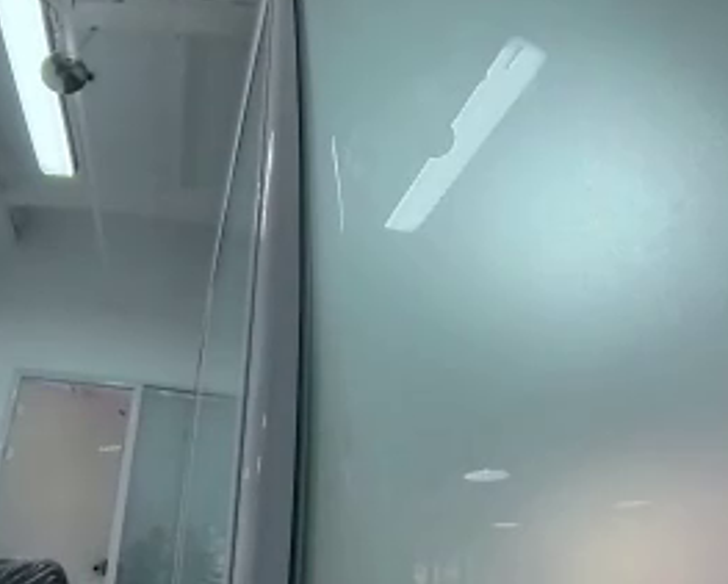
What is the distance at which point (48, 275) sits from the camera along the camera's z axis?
286.6 cm

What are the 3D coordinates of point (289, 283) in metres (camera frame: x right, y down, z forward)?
(-0.067, -0.009, 0.396)

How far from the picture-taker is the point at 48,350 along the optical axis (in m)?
2.58

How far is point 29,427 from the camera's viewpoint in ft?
7.44

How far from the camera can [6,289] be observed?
2.71 m

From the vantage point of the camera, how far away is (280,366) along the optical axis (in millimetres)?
340

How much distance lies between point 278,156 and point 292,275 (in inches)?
7.25

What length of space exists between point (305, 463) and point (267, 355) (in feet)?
0.31

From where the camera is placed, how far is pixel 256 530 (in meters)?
0.25

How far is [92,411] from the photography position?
2484 mm

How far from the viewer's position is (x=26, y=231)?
2.99 metres

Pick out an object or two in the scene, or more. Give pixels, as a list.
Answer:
- ceiling light strip [23, 53]

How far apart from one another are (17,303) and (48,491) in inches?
62.37

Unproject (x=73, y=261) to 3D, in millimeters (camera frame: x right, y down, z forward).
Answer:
(-2278, -406, 2982)
